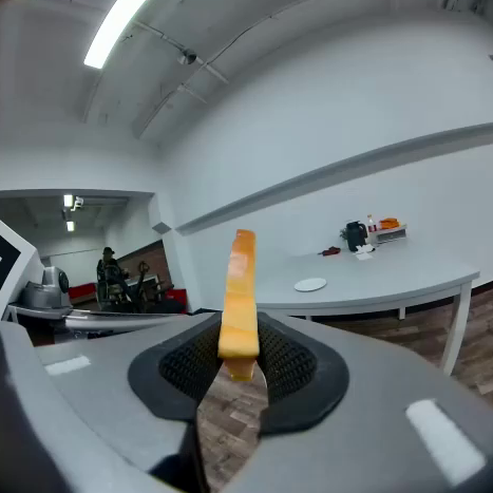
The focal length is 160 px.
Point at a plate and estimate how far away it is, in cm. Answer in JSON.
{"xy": [310, 286], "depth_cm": 67.9}
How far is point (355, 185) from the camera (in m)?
1.154
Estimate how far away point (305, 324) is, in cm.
8.9
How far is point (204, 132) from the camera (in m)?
1.852
